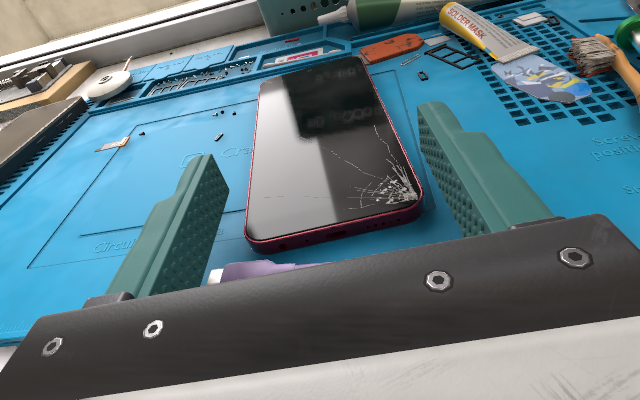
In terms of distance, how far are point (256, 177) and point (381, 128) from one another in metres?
0.067

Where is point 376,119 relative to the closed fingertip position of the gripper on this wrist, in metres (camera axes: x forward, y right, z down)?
(0.039, 0.031, -0.022)

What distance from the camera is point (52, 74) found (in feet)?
1.342

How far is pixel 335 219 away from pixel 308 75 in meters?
0.146

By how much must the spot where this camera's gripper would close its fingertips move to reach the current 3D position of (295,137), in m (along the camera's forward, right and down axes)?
(0.045, -0.012, -0.013)

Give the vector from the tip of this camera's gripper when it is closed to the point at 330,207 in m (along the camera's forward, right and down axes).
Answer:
(-0.002, 0.006, 0.024)

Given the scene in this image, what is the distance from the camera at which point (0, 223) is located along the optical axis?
0.728ft

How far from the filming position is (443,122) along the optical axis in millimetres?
123

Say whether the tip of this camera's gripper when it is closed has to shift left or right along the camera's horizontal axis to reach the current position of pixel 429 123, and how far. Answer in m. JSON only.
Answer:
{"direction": "right", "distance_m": 0.039}

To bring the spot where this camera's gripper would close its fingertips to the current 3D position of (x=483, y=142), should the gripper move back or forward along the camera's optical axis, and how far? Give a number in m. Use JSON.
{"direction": "back", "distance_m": 0.043}

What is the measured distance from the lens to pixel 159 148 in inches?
9.65

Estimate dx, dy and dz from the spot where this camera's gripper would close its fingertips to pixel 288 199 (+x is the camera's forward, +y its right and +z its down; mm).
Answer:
(8, -12, 20)

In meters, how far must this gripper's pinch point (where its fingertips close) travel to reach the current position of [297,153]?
0.035

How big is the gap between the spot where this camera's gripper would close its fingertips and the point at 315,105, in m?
0.076

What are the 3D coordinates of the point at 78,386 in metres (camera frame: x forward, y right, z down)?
(0.060, -0.040, 0.031)

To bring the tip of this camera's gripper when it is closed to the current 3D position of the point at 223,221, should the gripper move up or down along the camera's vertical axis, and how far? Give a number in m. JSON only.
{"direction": "down", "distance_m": 0.031}

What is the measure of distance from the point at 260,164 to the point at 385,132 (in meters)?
0.065

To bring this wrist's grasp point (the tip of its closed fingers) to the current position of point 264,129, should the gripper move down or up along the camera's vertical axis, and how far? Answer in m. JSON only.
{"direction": "up", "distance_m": 0.020}

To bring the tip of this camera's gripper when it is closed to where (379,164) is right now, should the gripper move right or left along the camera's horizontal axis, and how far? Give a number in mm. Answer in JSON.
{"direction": "right", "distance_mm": 28}

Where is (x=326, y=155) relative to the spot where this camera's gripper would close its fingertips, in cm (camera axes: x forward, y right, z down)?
(2.6, 0.5, -0.1)
